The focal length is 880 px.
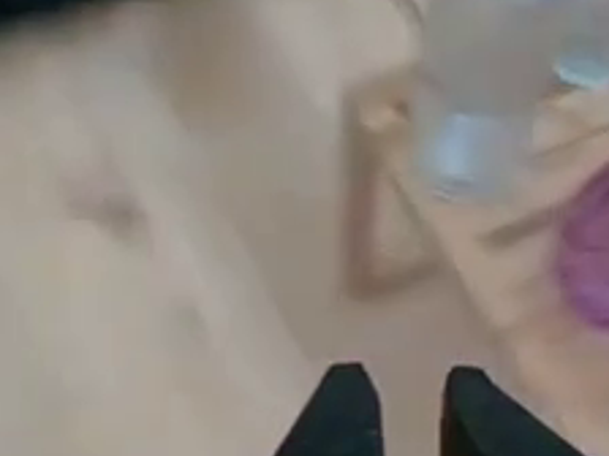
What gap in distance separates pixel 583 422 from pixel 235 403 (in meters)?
0.231

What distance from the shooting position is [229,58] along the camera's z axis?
64.5cm

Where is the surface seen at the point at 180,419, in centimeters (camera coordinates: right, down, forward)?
(-6.9, 10.8, 49.4)

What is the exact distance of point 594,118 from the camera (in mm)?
387

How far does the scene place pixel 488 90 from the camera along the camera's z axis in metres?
0.337

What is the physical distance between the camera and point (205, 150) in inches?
23.58

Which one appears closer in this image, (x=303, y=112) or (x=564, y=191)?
(x=564, y=191)

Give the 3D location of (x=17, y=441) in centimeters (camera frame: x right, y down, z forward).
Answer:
(-16.0, 12.0, 49.3)

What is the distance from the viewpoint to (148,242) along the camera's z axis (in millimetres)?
562

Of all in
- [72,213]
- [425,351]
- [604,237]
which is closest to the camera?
[604,237]

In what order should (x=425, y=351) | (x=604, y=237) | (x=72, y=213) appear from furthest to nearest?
(x=72, y=213) > (x=425, y=351) > (x=604, y=237)

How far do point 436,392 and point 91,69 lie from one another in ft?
1.948

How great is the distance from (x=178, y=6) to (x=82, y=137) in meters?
0.135

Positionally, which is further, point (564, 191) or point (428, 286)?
point (428, 286)

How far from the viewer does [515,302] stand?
1.130ft

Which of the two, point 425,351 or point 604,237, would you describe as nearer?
point 604,237

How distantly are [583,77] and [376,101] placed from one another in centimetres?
9.6

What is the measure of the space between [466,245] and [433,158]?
3.9cm

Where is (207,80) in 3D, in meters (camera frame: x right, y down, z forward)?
(-0.068, -0.105, 0.634)

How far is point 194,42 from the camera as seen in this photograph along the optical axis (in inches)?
25.81

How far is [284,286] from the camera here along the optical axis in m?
0.537

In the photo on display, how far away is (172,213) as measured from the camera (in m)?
0.574

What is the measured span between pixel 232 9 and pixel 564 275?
1.329ft
